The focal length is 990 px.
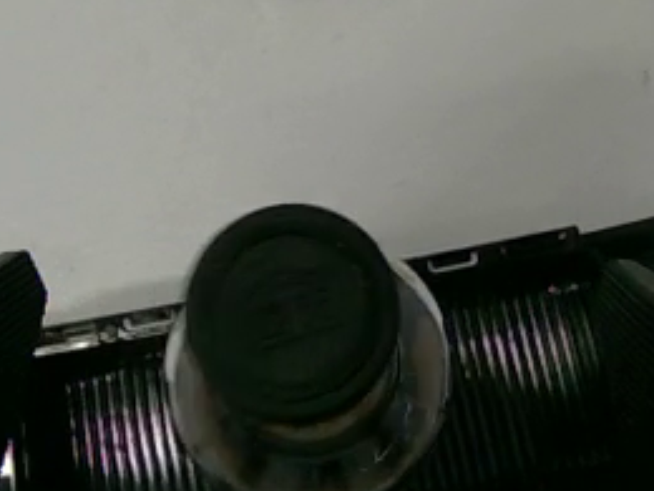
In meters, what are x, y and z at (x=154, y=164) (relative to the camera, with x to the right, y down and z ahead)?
(-0.071, -0.034, 0.407)

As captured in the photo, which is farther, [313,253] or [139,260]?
[139,260]

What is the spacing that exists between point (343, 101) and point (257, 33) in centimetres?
4.8

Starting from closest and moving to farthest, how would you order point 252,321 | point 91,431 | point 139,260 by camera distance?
point 252,321
point 91,431
point 139,260

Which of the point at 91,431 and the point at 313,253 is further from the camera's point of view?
the point at 91,431

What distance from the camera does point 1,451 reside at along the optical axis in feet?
0.454

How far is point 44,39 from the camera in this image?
1.380 ft

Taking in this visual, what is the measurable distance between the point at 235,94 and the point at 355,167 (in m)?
0.060

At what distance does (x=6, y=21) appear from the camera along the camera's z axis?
423 millimetres

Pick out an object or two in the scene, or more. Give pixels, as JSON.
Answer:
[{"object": "clear bottle", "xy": [308, 356]}]

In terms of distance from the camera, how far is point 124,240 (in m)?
0.400

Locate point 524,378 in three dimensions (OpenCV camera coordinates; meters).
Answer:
(0.074, 0.049, 0.371)

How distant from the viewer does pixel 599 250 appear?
14.20 inches

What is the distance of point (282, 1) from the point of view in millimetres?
423

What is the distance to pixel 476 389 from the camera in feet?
1.216

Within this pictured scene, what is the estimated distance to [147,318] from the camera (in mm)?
347

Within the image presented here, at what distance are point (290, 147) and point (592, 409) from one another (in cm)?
15.7
